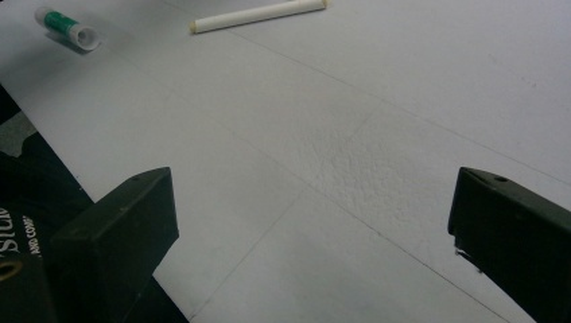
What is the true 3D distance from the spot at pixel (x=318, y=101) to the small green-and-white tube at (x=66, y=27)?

29.4 centimetres

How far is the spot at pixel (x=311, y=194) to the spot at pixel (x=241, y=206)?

4.9 centimetres

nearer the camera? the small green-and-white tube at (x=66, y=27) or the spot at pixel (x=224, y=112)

the spot at pixel (x=224, y=112)

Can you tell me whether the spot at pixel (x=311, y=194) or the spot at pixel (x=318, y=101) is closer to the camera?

the spot at pixel (x=311, y=194)

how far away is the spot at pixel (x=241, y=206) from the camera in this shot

20.2 centimetres

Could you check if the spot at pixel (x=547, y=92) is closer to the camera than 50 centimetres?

yep

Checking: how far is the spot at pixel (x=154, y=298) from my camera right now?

17.8 centimetres

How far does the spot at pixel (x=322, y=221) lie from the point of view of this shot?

18.7 centimetres

